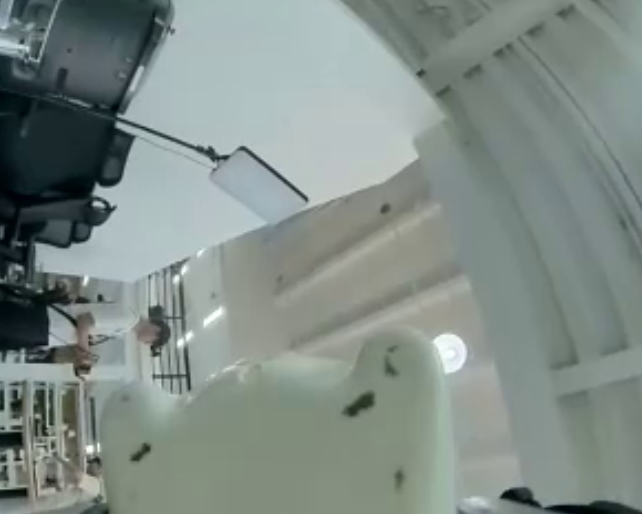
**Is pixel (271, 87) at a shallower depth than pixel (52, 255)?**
Yes

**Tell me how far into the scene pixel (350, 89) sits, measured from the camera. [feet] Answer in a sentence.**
That's 5.9 ft.

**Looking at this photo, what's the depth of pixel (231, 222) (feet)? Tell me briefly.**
Depth: 11.8 ft.

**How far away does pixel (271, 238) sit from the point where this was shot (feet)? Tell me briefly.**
Roughly 28.5 ft from the viewpoint.

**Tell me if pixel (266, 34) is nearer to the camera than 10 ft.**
Yes

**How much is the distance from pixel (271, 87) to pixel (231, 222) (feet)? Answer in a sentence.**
I get 6.4 ft.

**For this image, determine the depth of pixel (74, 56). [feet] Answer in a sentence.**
I'd say 3.8 ft.

